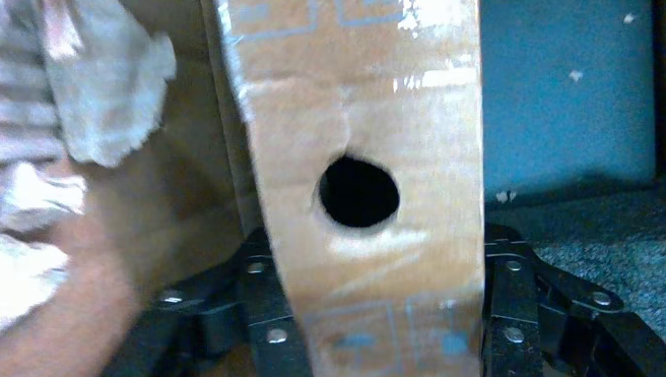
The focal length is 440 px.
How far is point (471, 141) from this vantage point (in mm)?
99

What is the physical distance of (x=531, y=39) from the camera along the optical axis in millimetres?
277

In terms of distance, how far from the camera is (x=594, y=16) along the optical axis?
0.27m

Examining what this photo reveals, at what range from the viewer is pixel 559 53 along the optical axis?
27.7 cm

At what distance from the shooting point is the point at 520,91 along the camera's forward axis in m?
0.28

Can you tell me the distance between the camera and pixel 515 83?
0.928 feet
